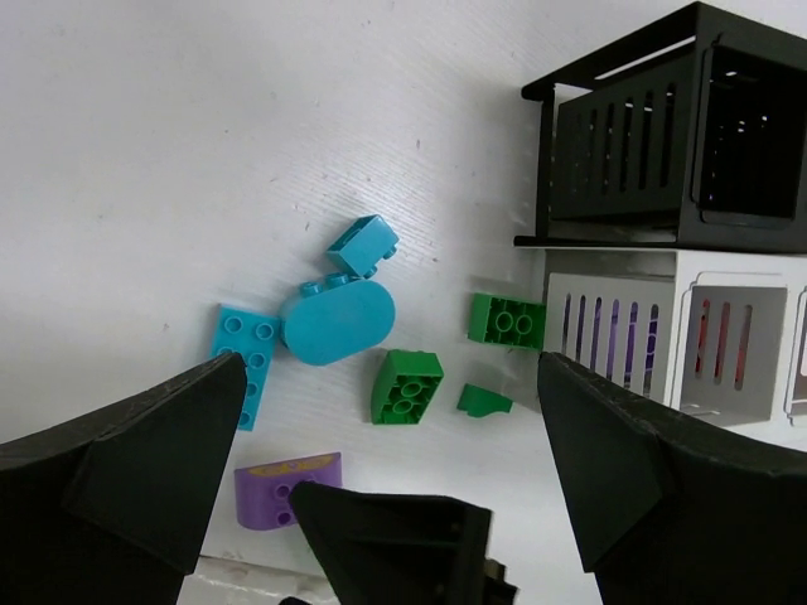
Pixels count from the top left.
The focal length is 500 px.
1. How does the green brick at pixel (481,402) compare with the black bin at pixel (682,138) in distance from the camera? Choose farther or closer.
a. closer
b. farther
b
2. is the green lego at pixel (410,374) more than 2 centimetres across
a. Yes
b. No
a
3. Where the green lego at pixel (410,374) is the reference, is the purple lego at pixel (265,485) right or left of it in the photo?
a. left
b. right
a
4. The purple lego at pixel (265,485) doesn't move. Which way, right or left, does the black bin at pixel (682,138) need to travel in the image to reach it?
a. right
b. left
b
5. From the viewpoint of the camera, is the black bin at pixel (682,138) to the right or left of the green brick at pixel (481,402)?
a. left
b. right
b
6. which way does the purple lego at pixel (265,485) move in the image to get to the black bin at pixel (682,138), up or down?
a. up
b. down
a
7. To head to the black bin at pixel (682,138), should the green brick at pixel (481,402) move down or up in the image?
a. up
b. down
a
8. On the screen, to get to the green lego at pixel (410,374), which vertical direction does the black bin at pixel (682,138) need to take?
a. down
b. up
a
